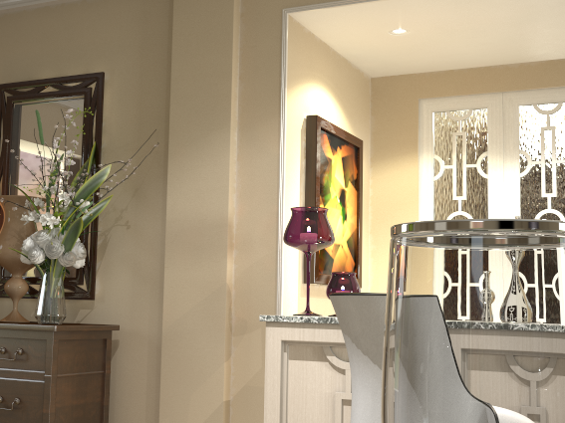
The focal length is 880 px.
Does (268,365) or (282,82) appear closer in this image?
(268,365)

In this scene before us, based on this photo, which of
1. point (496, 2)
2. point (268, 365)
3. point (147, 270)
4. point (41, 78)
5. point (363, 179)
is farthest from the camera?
point (363, 179)

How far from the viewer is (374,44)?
3.93 metres

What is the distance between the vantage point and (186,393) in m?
3.44

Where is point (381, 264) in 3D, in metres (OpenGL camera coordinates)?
(0.48, -0.26, -4.37)

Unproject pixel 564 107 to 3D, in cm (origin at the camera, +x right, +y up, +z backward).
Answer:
(128, 47, -413)

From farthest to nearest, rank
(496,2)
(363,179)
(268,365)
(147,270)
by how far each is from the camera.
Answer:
(363,179)
(147,270)
(496,2)
(268,365)

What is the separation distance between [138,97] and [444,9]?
1312 mm

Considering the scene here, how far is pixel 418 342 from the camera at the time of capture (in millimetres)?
982

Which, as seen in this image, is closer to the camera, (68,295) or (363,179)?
(68,295)

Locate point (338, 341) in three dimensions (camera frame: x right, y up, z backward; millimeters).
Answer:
(174, -412, -2809)

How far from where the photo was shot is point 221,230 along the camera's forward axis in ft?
11.3

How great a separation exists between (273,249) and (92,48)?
1.28 meters

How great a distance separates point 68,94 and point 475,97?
192cm

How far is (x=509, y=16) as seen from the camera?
3.55 metres

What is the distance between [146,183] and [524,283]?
2867 millimetres

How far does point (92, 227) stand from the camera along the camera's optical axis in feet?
12.2

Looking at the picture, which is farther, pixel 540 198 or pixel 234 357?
pixel 540 198

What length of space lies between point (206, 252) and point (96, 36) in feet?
3.80

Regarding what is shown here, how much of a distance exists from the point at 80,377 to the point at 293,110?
4.44ft

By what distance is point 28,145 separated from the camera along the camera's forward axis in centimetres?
397

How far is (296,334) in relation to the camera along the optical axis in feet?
9.41

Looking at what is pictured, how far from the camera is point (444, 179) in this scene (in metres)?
4.31
